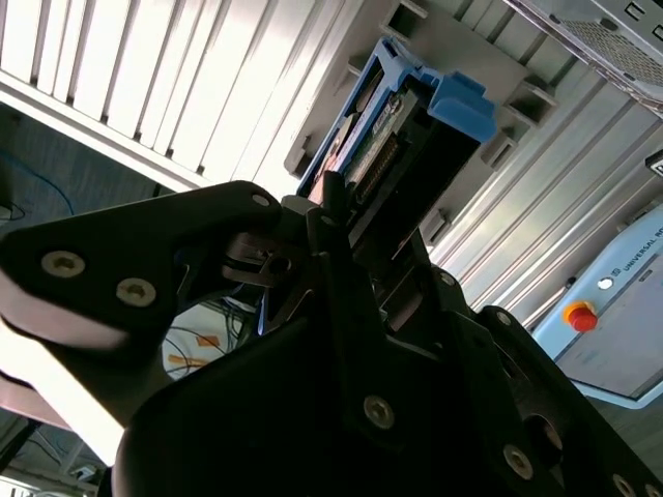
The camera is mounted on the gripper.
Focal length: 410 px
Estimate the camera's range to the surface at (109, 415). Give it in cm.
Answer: 6.4 centimetres from the camera.
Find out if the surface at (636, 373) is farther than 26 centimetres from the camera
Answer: Yes
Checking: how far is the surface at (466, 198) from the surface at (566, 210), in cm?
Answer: approx 12.0 centimetres
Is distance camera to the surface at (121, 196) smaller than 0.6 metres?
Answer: No
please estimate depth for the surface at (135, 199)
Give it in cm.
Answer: Looks like 146.4 centimetres.
